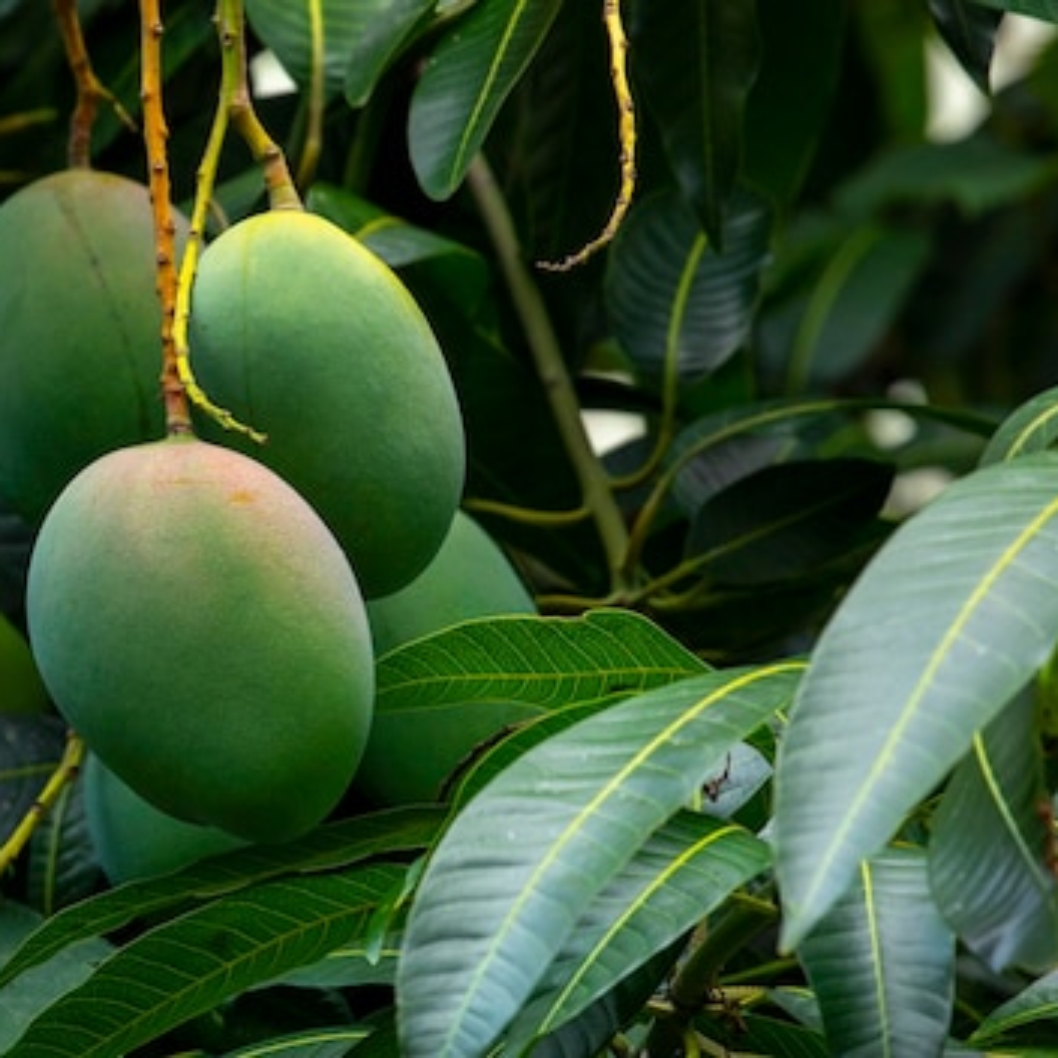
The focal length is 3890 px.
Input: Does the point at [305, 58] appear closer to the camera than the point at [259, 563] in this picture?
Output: No
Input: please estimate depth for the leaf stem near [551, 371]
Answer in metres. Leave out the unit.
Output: 1.37
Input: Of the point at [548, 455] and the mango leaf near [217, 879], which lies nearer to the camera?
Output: mango leaf near [217, 879]
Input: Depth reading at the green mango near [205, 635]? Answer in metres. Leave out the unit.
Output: 0.97
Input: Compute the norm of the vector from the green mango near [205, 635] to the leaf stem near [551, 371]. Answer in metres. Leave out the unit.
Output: 0.43
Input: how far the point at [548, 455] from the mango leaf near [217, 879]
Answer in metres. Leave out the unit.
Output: 0.37
